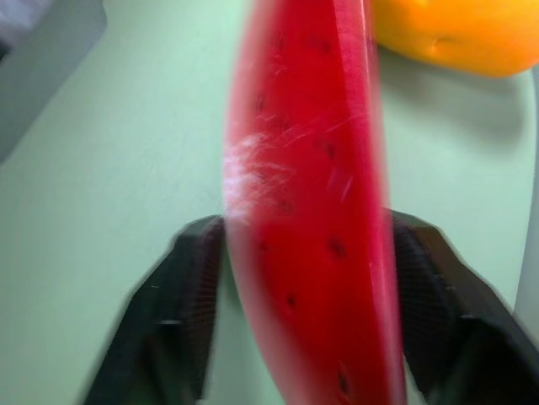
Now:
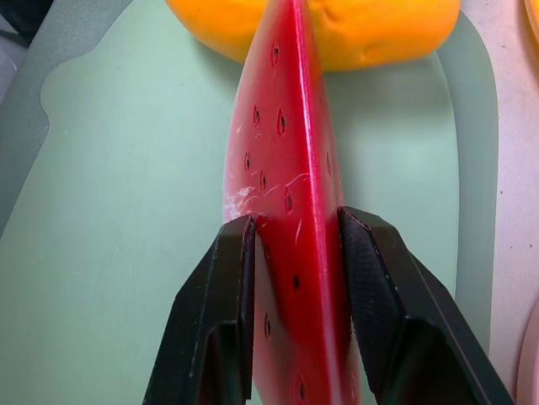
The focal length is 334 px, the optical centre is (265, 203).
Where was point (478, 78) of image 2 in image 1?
out of view
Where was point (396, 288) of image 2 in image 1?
on the gripper
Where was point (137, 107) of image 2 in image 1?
[202, 38]
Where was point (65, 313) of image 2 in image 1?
[75, 233]
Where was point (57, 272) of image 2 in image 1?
[76, 187]
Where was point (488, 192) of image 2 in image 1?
out of view
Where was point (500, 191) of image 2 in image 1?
out of view
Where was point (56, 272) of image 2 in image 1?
[75, 186]
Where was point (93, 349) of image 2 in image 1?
[97, 281]
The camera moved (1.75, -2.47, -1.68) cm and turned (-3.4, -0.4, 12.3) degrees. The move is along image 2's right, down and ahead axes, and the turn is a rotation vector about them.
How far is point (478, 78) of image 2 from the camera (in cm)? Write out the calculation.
In image 1: out of view, so can't triangulate
Depth ≈ 16.2 cm
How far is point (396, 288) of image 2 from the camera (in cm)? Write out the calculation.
In image 1: it moves with the camera, so can't triangulate
Depth ≈ 6.2 cm
